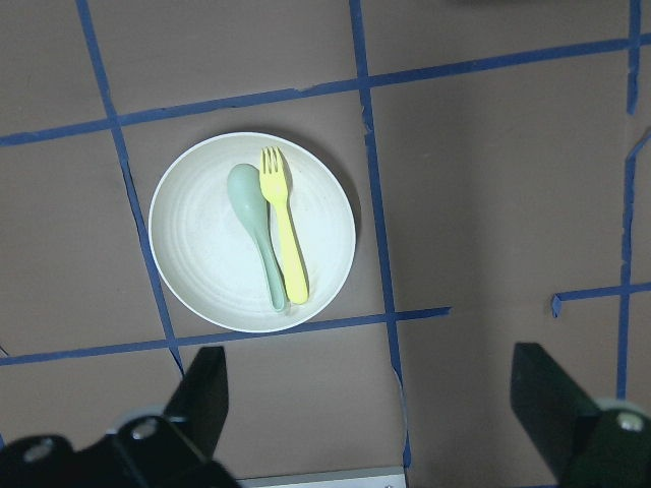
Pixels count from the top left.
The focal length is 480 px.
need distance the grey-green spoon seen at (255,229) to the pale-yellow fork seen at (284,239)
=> 2.9 centimetres
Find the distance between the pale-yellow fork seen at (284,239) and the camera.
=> 46.4 centimetres
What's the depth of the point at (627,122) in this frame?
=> 43.6 centimetres
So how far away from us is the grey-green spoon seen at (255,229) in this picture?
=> 46.2 centimetres
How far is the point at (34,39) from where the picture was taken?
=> 43.0 centimetres
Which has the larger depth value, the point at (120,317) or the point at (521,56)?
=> the point at (120,317)
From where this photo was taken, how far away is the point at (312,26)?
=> 42.1 centimetres
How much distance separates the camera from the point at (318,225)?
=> 47.4 centimetres
